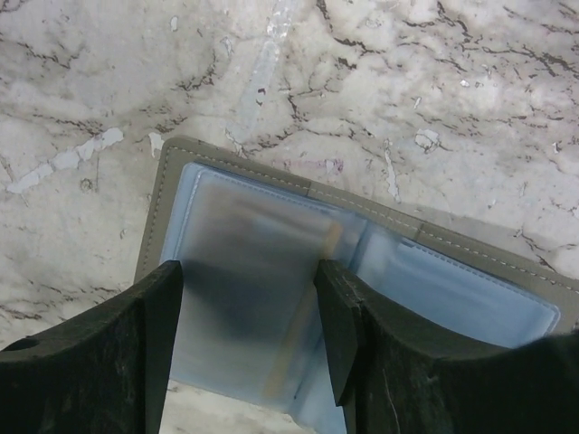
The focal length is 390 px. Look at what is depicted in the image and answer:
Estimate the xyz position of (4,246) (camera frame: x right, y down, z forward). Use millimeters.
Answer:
(-134, 14, 175)

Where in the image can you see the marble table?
[18, 108]

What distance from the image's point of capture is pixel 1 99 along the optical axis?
0.508 feet

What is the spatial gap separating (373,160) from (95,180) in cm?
11.3

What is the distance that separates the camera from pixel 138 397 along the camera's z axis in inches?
3.76

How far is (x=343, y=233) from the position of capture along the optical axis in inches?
5.95

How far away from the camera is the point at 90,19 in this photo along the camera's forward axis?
5.59 inches

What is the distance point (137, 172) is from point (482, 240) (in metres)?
0.137

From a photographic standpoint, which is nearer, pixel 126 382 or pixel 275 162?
pixel 126 382

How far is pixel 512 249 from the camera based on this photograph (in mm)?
148

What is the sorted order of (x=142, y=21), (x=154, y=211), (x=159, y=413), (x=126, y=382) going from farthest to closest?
(x=154, y=211), (x=142, y=21), (x=159, y=413), (x=126, y=382)

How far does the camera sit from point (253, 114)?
0.145 metres

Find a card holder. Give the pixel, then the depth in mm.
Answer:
[371,262], 153 mm

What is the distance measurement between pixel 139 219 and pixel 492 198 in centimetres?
13.8

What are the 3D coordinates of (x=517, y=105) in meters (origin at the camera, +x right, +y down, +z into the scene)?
(0.076, -0.037, 0.134)

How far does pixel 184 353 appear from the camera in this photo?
0.174 meters

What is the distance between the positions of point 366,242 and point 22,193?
0.491 feet

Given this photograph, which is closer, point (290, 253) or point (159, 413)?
point (159, 413)

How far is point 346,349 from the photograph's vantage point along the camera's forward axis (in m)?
0.109
